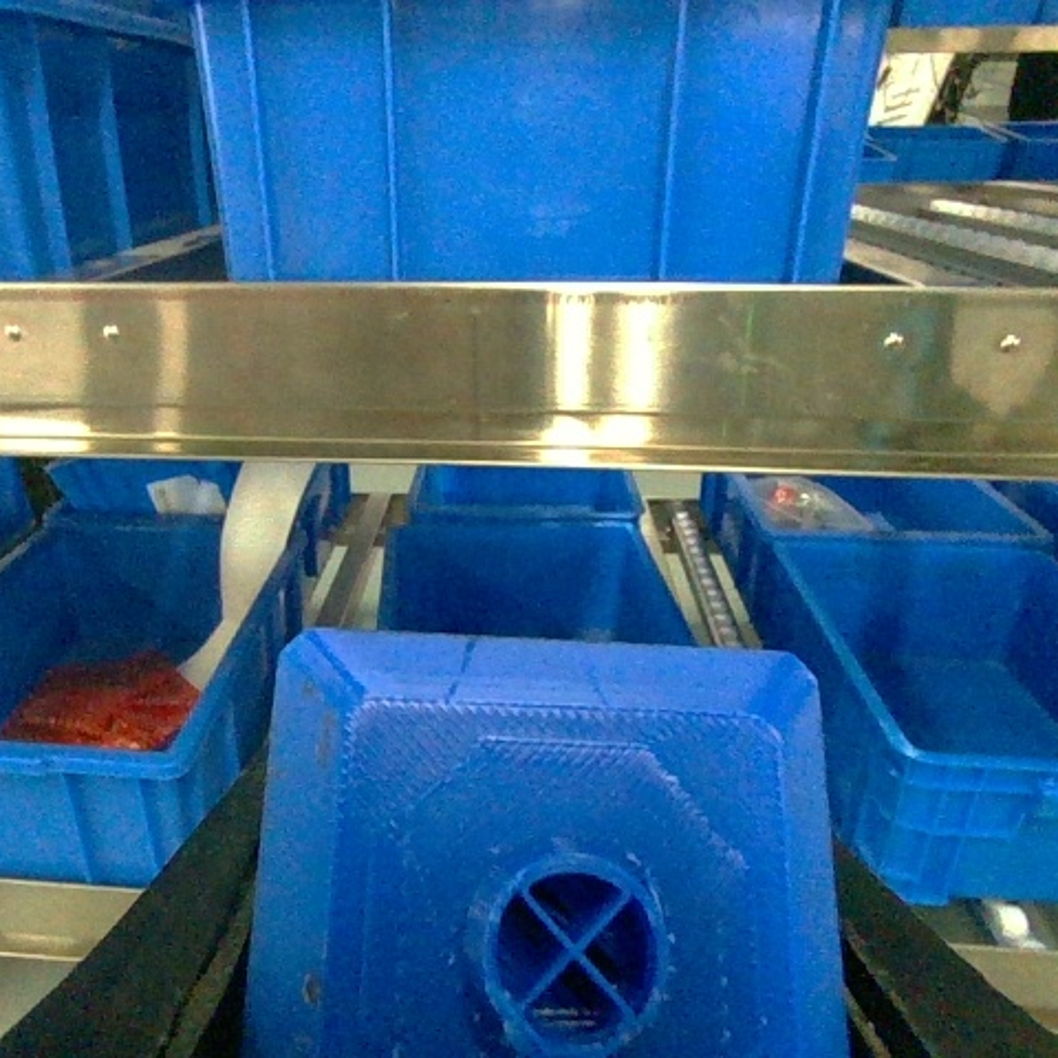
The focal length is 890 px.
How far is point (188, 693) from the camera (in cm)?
109.3
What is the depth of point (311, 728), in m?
0.068
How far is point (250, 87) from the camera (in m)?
0.439
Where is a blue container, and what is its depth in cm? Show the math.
Position in the image: (519, 860)
Opposite edges: (263, 845), (827, 845)
Size in pixels = 827 − 263 = 564 px
Physical size ≈ 4.2 cm
Distance from the camera = focal length × physical size / size in pixels = 890 × 4.2 / 564 = 6.6 cm
